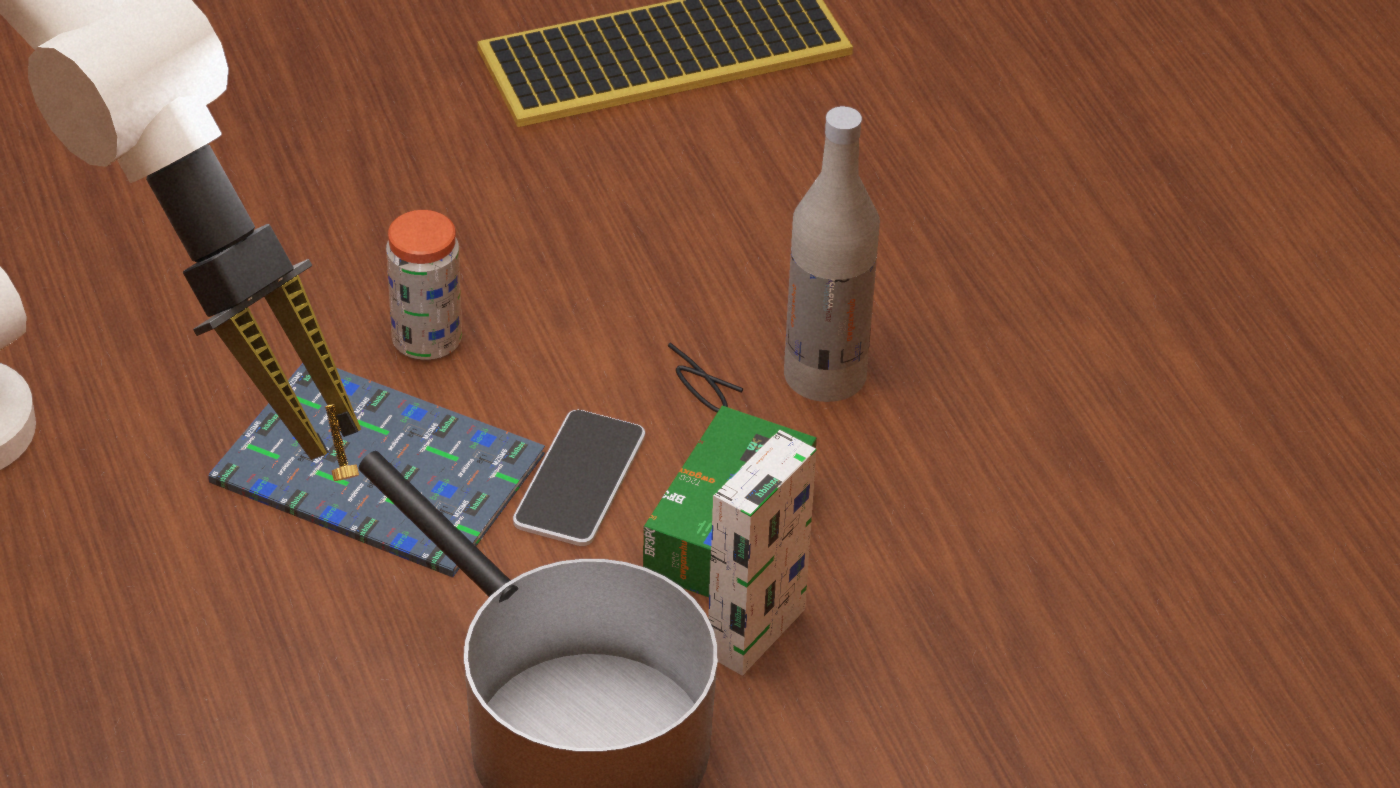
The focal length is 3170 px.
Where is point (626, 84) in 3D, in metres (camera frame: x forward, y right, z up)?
(3.160, -0.073, 0.309)

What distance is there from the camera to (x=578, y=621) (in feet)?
8.582

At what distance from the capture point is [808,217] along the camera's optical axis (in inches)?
107.99

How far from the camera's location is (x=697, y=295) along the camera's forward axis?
2967 mm

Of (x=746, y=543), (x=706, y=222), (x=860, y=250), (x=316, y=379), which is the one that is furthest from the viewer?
(x=706, y=222)

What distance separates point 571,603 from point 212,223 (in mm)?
493

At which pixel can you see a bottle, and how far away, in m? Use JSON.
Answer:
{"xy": [832, 272], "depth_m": 2.760}

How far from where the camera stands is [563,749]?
2.430m

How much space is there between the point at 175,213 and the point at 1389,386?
1.186 metres

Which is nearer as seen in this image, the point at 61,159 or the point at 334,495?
the point at 334,495

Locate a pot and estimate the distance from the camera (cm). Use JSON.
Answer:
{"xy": [576, 666], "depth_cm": 263.4}

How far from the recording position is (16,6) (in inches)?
89.67

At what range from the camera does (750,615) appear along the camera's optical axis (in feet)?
8.503

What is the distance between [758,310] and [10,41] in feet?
2.768

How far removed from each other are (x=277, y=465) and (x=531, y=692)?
341 mm

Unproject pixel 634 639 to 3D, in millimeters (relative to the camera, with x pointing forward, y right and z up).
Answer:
(2623, -54, -203)

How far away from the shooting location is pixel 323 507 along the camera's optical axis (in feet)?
9.015

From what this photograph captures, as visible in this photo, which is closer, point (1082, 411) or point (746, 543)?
point (746, 543)

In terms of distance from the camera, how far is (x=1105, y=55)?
3.240 meters
